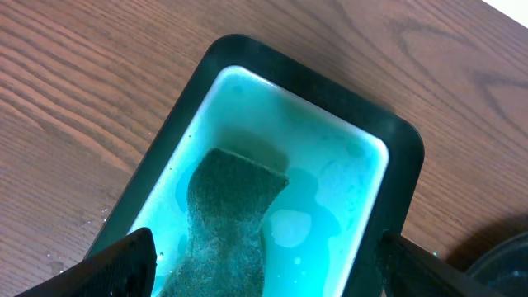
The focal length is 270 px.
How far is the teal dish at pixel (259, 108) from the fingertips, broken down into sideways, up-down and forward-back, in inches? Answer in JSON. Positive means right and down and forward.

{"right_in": -0.2, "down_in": -0.1, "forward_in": 5.9}

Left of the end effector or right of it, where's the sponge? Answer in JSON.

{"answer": "left"}

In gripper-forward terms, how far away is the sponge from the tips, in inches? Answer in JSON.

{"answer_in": 3.3}

